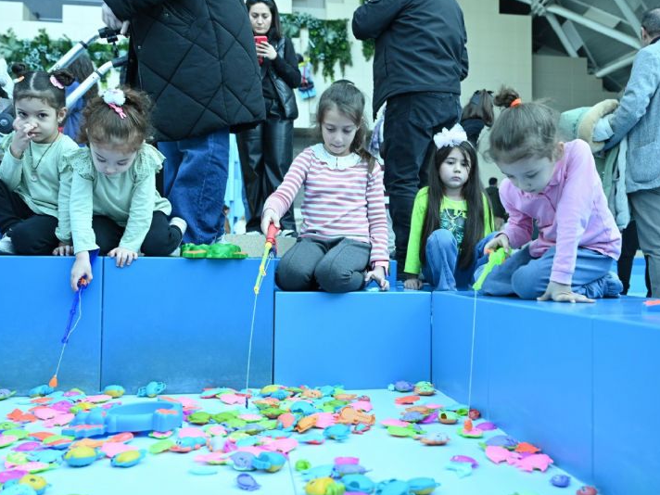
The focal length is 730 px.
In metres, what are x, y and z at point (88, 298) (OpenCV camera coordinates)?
(-0.79, 0.17, 2.42)

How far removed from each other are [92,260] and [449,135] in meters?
1.49

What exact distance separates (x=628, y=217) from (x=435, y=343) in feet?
3.74

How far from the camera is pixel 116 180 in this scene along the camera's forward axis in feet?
8.36

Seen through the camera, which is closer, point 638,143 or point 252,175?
point 638,143

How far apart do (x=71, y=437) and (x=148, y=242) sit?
33.7 inches

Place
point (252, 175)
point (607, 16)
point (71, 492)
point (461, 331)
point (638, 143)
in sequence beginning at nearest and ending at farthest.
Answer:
point (71, 492) < point (461, 331) < point (638, 143) < point (252, 175) < point (607, 16)

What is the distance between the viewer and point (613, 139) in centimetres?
313

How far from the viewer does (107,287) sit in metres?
2.43

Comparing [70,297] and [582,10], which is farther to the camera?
[582,10]

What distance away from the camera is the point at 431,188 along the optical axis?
3.02 m

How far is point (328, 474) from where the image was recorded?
61.4 inches

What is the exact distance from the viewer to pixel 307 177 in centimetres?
286

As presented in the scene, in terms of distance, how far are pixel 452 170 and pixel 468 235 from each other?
282 mm

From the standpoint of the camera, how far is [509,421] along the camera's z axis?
6.29 feet

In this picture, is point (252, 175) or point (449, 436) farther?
point (252, 175)

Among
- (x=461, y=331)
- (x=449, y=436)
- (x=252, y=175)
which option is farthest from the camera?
(x=252, y=175)

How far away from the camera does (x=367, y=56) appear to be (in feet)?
32.0

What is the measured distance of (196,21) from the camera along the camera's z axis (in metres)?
2.67

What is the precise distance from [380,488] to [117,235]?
4.94ft

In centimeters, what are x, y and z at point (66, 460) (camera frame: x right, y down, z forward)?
(-59, 47, 166)

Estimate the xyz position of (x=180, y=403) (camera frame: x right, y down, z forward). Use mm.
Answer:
(-427, 446, 2113)

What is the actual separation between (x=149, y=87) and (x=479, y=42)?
8.70 meters
